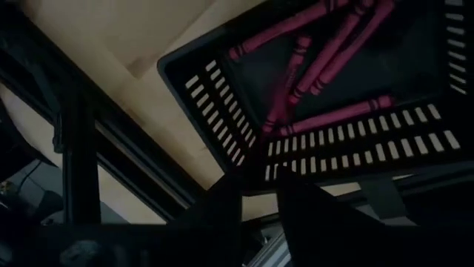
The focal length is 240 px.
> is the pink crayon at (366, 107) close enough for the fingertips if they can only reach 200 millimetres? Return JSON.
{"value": true}
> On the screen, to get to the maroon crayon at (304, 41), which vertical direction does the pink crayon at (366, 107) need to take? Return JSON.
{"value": "up"}
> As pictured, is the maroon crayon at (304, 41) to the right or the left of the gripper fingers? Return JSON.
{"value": "right"}
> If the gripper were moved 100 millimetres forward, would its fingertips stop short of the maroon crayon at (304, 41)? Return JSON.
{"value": false}
